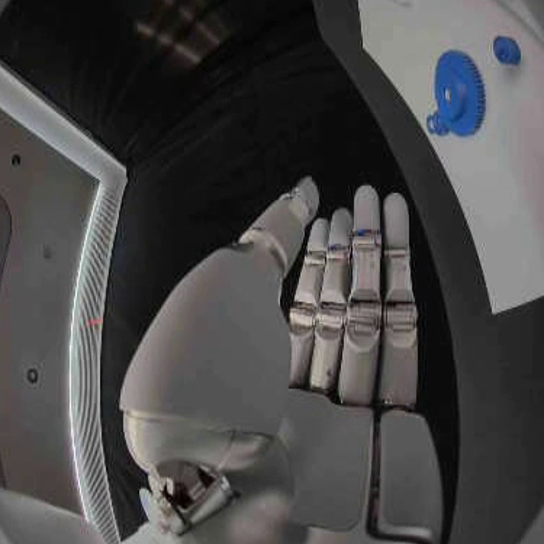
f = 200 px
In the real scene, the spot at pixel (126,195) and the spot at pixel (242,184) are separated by 112 centimetres, point to point.
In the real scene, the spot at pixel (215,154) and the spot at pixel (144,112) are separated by 67 centimetres, point to point.
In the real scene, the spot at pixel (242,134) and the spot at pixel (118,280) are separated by 117 centimetres, point to point.
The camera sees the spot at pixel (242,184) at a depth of 85 centimetres.
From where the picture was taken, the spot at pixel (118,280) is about 117 centimetres away.
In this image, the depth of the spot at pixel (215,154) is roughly 94 centimetres.
